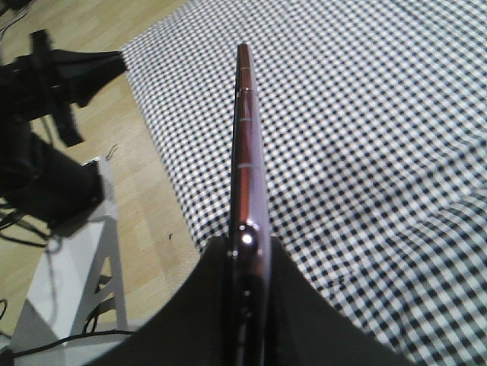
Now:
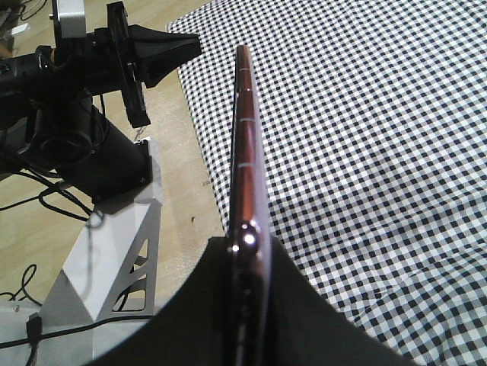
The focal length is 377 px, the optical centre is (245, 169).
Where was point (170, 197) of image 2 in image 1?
[146, 218]
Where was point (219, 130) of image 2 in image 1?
[179, 143]
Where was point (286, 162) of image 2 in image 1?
hidden
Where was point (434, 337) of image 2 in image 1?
[394, 313]
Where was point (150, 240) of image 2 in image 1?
[110, 258]
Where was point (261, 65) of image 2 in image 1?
[212, 76]
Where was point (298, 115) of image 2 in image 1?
hidden
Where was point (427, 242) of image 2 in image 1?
[382, 223]
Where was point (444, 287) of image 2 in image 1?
[399, 263]
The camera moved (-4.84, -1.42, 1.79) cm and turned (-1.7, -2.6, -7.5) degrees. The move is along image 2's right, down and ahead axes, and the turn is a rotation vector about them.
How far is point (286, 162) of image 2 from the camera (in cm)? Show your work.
In image 1: hidden, so can't triangulate
Depth by eye ≈ 81.1 cm
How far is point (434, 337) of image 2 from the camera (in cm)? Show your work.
In image 1: (394, 313)
Lens distortion: small
Without the rotation = (394, 313) rotated by (1.7, 2.6, 7.5) degrees = (393, 322)
Shift in x = 393 - 434 = -41 px
Pixels from centre = 393 - 245 = 148 px
Depth = (focal length × move right - pixels from centre × move ahead) / shift = (377 × (-4.84) - 148 × 1.79) / (-41) = (-1824.68 - 264.92) / (-41) = -2089.6 / (-41) = 51.0 cm
